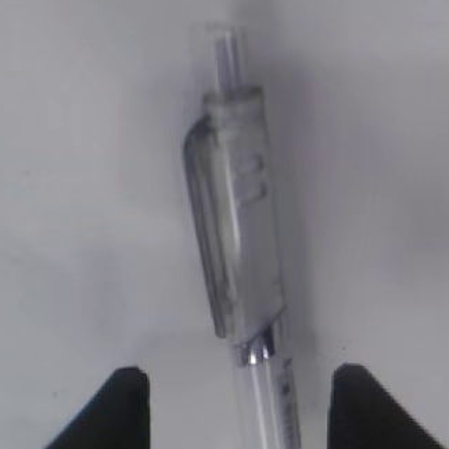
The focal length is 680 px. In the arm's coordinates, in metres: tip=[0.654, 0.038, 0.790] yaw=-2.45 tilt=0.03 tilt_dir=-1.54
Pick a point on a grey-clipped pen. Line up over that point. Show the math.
Grey-clipped pen: pixel (254, 329)
Spot straight below the gripper: (237, 375)
Gap right in the image ≈ 0.003 m
Gap up in the image ≈ 0.010 m
Image right, in the arm's axes = (cos(yaw), sin(yaw)) = (cos(-2.45), sin(-2.45)) = (-0.770, -0.638)
Image up, in the arm's axes = (-sin(yaw), cos(yaw)) = (0.638, -0.770)
Move = gap right × image right + gap up × image up = 0.003 × (-0.770, -0.638) + 0.010 × (0.638, -0.770) = (0.004, -0.010) m
Target = tip + move = (0.654, 0.038) + (0.004, -0.010) = (0.658, 0.028) m
Distance to move = √(0.004² + (-0.010)²) = 0.011 m
Lined up before moving (within 0.02 m)? 0.011 < 0.02, so yes
